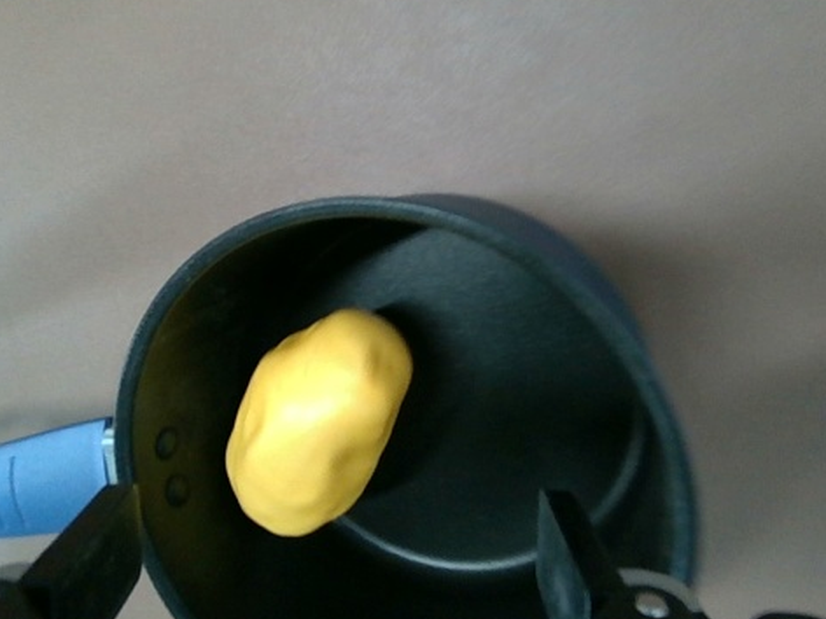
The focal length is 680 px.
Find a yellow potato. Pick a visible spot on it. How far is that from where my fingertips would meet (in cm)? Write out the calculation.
Where the fingertips would meet: at (344, 502), depth ~ 16.4 cm
Yellow potato: at (324, 394), depth ~ 20.3 cm
Ahead = object depth - fingertip depth = 20.3 - 16.4 = 3.9 cm
Right of the fingertips ~ -0.9 cm
Down from the fingertips ~ -1.8 cm
Straight-line distance = sqrt(ahead**2 + right**2 + down**2) = sqrt(3.9**2 + (-0.9)**2 + (-1.8)**2) = 4.4 cm
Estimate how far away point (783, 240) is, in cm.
21.9
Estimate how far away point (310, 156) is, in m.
0.27
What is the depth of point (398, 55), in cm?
24.9
